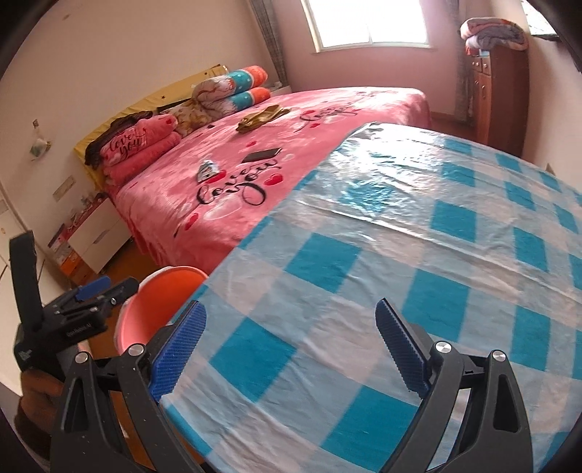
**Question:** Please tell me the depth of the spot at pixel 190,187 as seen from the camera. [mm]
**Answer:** 719 millimetres.

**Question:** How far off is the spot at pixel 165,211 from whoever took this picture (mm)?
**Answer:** 660 millimetres.

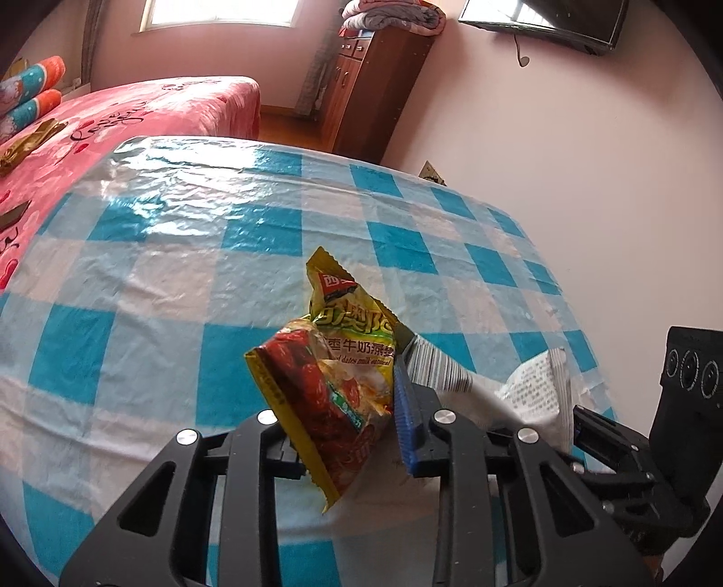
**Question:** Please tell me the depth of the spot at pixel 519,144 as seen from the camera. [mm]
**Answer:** 613 millimetres.

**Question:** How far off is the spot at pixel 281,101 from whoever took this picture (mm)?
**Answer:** 1917 millimetres.

